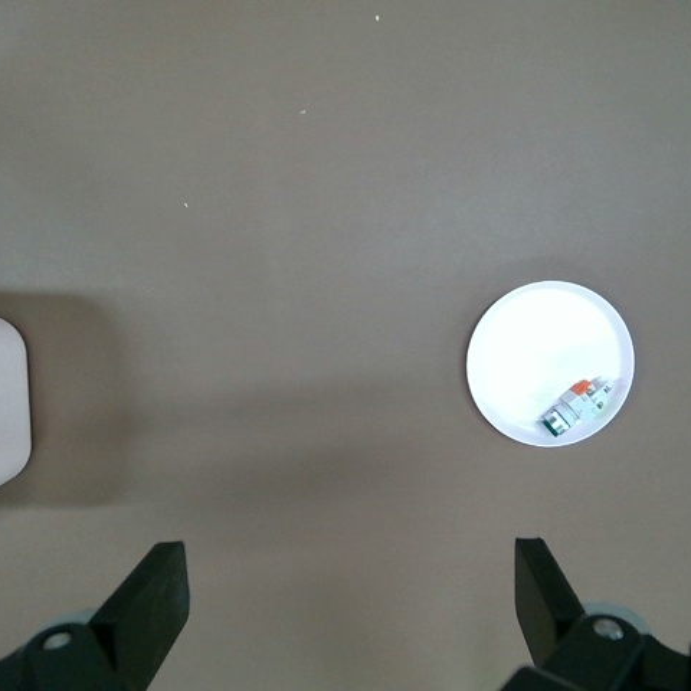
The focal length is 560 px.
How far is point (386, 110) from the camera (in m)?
0.61
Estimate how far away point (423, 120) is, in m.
0.61
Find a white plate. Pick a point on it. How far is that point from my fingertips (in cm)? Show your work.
Where the fingertips would meet: at (351, 550), depth ≈ 16.4 cm
White plate: at (527, 339), depth ≈ 62.5 cm
Ahead = object depth − fingertip depth = 62.5 − 16.4 = 46.1 cm
Right of the fingertips ≈ 16.7 cm
Down from the fingertips ≈ -7.0 cm
Distance = √(ahead² + right² + down²) = √(46.1² + 16.7² + (-7.0)²) = 49.5 cm
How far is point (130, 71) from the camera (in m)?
0.62
